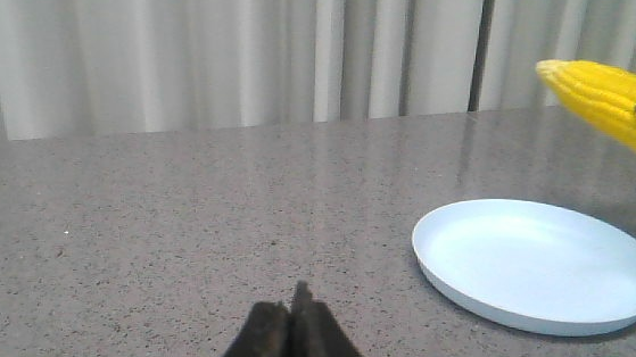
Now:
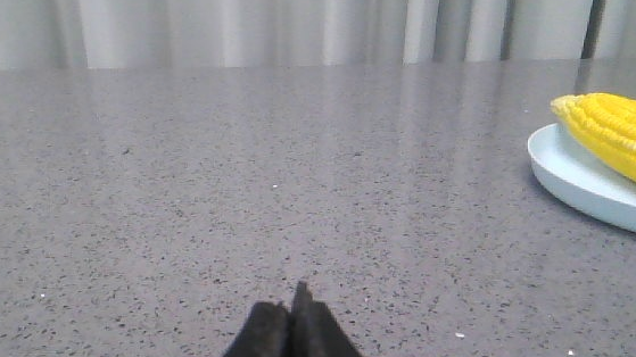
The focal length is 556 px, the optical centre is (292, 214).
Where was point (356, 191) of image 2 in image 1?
[275, 286]
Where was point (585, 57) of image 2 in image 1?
[471, 109]
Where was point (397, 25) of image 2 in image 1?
[307, 85]
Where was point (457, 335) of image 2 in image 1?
out of view
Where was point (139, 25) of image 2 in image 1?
[59, 95]
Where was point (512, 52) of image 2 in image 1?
[410, 103]
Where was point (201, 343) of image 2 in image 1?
out of view
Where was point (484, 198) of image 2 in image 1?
[381, 286]
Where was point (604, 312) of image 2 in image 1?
out of view
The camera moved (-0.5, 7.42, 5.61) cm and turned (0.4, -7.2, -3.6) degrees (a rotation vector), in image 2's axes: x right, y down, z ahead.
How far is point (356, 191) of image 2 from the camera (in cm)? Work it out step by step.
Same point in image 1: (275, 286)
Lens distortion: small
With the camera's turn undone = (275, 286) rotated by (-0.4, 7.2, 3.6) degrees = (340, 291)
Parallax in y = 291 − 191 = 100 px
Pixels from centre = 291 − 214 = 77 px
Depth = (focal length × move down − pixels from centre × move ahead) ÷ parallax = (556 × 7.42 − 77 × 5.61) ÷ 100 = (4125.52 − 431.97) ÷ 100 = 3693.55 ÷ 100 = 36.9 cm
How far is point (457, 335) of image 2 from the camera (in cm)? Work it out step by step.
Same point in image 1: out of view, so can't triangulate
Estimated depth ≈ 23.7 cm
